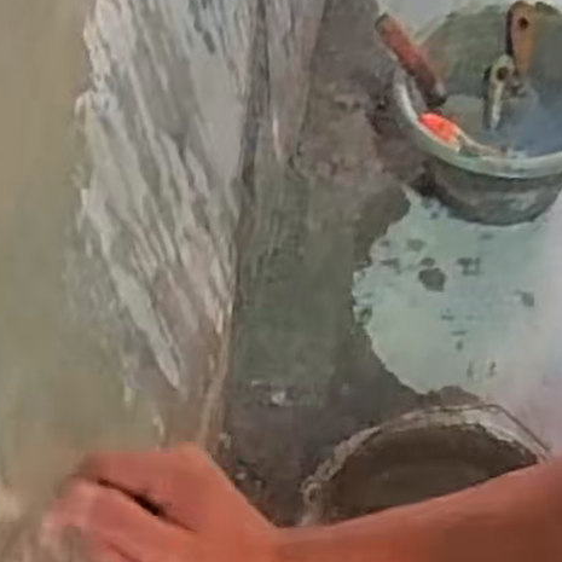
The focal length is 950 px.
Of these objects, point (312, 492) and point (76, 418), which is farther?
point (312, 492)

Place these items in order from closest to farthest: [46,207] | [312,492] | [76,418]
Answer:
[46,207]
[76,418]
[312,492]

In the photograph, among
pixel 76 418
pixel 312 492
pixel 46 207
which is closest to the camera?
pixel 46 207

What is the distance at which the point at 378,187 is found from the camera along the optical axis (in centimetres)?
120.5

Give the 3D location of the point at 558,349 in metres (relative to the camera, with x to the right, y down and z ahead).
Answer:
(0.312, 0.078, 1.052)

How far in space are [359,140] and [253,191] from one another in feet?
0.78

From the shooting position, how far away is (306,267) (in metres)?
1.17

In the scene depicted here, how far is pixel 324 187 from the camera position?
1.20 meters

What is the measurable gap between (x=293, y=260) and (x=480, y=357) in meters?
0.26

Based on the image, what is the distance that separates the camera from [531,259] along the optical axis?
1.13 m

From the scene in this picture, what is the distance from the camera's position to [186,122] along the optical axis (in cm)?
85.7

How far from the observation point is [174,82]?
0.83 meters

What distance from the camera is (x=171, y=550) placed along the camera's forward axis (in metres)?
0.49

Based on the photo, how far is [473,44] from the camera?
3.745ft

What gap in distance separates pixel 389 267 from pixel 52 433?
21.76 inches

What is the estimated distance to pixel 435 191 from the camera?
1.21 meters

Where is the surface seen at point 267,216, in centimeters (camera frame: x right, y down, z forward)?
(-1.5, -7.2, 112.2)

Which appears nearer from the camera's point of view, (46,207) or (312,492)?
(46,207)

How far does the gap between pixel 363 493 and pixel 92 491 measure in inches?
16.83

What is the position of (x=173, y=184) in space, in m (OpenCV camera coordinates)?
(-0.093, -0.081, 0.837)

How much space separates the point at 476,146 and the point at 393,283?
7.18 inches

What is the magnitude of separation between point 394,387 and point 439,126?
29.5 centimetres
